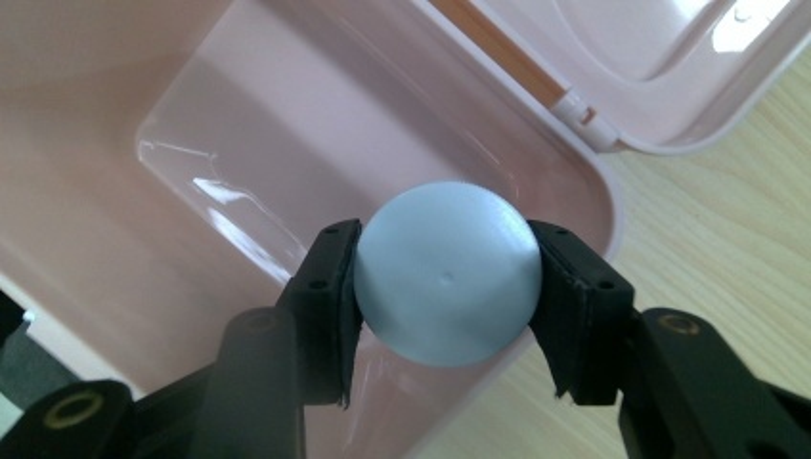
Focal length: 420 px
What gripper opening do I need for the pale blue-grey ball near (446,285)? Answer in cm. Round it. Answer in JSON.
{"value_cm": 4}
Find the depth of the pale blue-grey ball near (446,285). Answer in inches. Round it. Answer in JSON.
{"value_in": 3}
